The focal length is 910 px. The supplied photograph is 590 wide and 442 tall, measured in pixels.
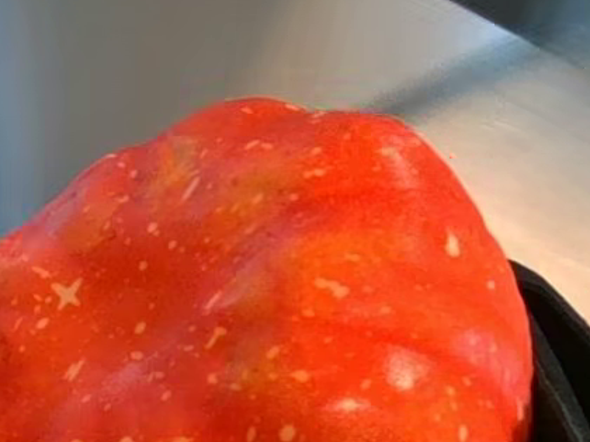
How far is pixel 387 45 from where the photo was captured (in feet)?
5.481

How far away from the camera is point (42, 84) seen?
1.069 m

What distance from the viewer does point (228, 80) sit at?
1.363 metres

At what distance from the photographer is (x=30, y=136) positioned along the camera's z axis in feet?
3.622

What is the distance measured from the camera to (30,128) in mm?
1097

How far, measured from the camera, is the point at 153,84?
1.237m

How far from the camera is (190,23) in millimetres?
1230

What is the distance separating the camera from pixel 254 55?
4.546 feet
